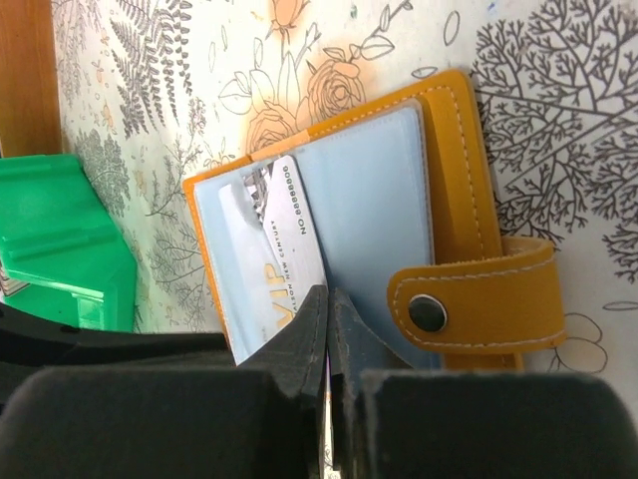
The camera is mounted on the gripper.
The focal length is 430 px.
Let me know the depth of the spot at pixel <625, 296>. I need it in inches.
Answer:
Its depth is about 3.5 in.
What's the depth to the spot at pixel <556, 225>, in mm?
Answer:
It's 96 mm away.
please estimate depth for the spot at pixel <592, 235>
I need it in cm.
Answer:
Roughly 9.0 cm.
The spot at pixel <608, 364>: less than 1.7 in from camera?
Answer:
no
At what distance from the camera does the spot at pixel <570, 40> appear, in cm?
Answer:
It's roughly 8.5 cm from the lens.
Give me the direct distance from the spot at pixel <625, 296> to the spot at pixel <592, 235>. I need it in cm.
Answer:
I get 1.5 cm.
